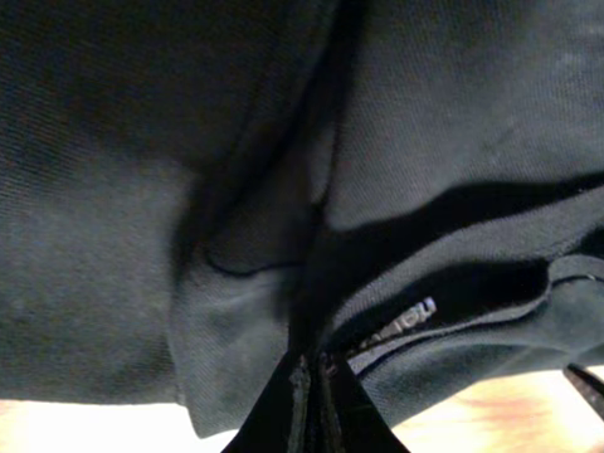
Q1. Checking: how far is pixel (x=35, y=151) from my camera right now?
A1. 0.091 metres or so.

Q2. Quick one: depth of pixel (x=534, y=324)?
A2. Roughly 0.153 metres from the viewpoint.

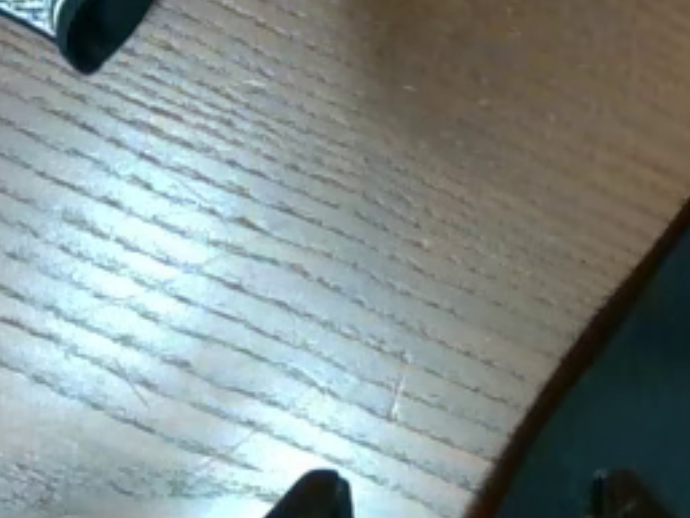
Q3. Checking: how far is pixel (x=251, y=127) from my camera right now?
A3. 0.175 metres or so.

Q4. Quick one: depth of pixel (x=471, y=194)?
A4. Roughly 0.180 metres from the viewpoint.

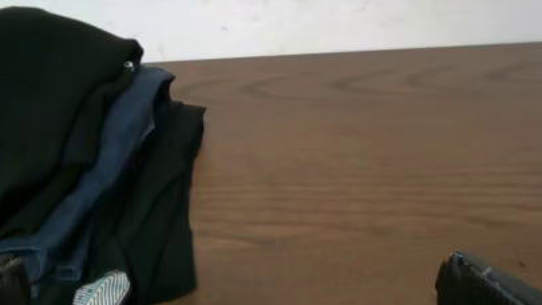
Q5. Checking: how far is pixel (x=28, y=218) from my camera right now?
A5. 0.218 metres or so.

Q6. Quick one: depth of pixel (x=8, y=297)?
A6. Roughly 0.085 metres from the viewpoint.

